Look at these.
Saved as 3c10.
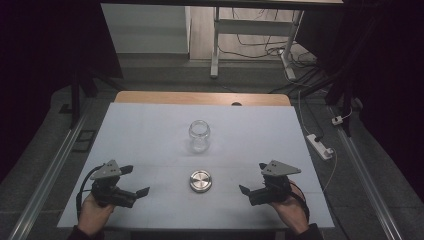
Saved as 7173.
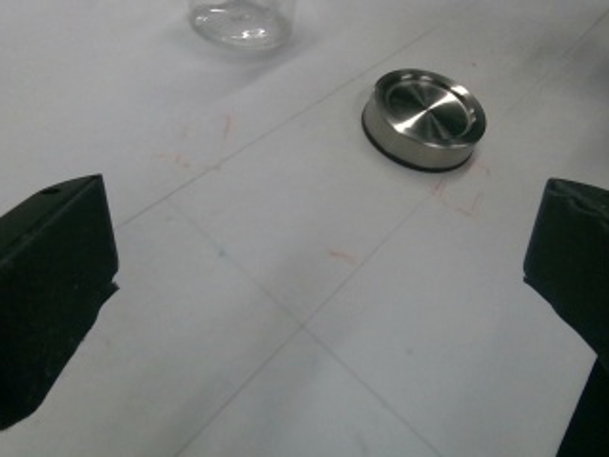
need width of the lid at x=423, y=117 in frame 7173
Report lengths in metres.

0.067

